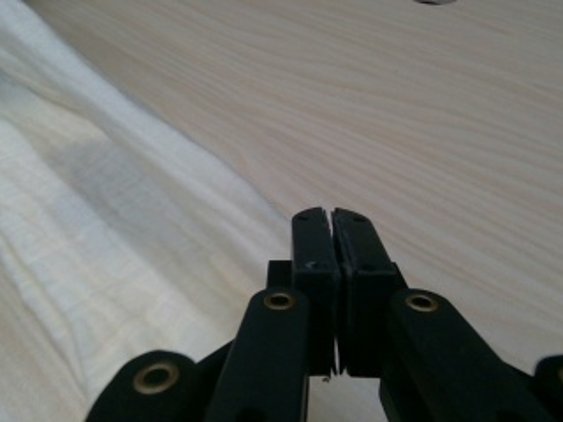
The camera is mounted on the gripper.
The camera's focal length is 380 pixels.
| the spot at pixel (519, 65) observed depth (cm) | 25 |
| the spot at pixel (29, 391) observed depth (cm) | 14 |
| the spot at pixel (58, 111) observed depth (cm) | 24 |
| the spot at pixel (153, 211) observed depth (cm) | 19 |
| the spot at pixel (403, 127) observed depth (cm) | 22 |
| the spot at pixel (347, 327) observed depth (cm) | 8 |
